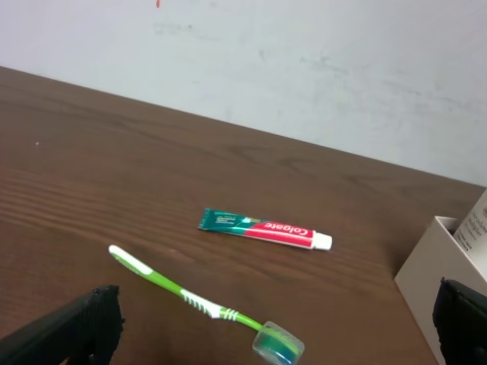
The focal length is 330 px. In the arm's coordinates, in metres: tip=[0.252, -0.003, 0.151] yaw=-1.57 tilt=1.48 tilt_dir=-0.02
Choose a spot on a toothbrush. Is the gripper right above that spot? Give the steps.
Toothbrush: at (279, 346)
Spot straight below the gripper: below the picture
Gap right in the picture ≈ 0.049 m
Gap up in the picture ≈ 0.086 m
Picture right, in the arm's axes = (cos(yaw), sin(yaw)) = (cos(-1.57), sin(-1.57)) = (0.001, -1.000)
Picture up, in the arm's axes = (-sin(yaw), cos(yaw)) = (1.000, 0.001)
Move = gap right · picture right + gap up · picture up = 0.049 · (0.001, -1.000) + 0.086 · (1.000, 0.001) = (0.086, -0.049) m
Target = tip + move = (0.252, -0.003) + (0.086, -0.049) = (0.338, -0.052) m
Length of the move = √(0.086² + (-0.049)²) = 0.099 m
Lined up (within 0.02 m)? 0.099 ≥ 0.02, so no
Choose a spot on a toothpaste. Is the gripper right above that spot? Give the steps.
Toothpaste: at (231, 223)
Spot straight below the gripper: below the picture
Gap right in the picture ≈ -0.002 m
Gap up in the picture ≈ 0.222 m
Picture right, in the arm's axes = (cos(yaw), sin(yaw)) = (cos(-1.57), sin(-1.57)) = (0.001, -1.000)
Picture up, in the arm's axes = (-sin(yaw), cos(yaw)) = (1.000, 0.001)
Move = gap right · picture right + gap up · picture up = -0.002 · (0.001, -1.000) + 0.222 · (1.000, 0.001) = (0.222, 0.002) m
Target = tip + move = (0.252, -0.003) + (0.222, 0.002) = (0.474, -0.001) m
Length of the move = √(0.222² + 0.002²) = 0.222 m
Lined up (within 0.02 m)? 0.222 ≥ 0.02, so no
